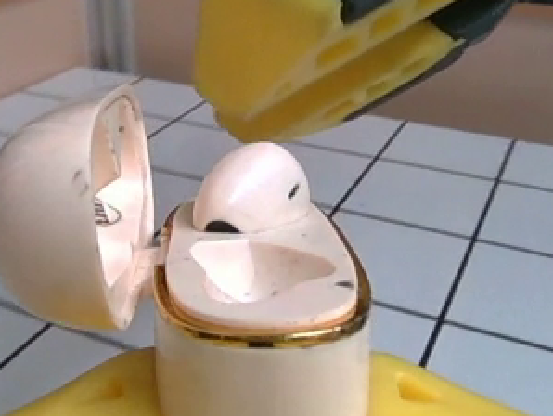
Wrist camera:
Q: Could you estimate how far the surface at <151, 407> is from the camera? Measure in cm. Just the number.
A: 7.5
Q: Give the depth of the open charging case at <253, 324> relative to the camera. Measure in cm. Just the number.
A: 6.6
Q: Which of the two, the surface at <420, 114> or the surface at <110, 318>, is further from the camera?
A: surface at <420, 114>
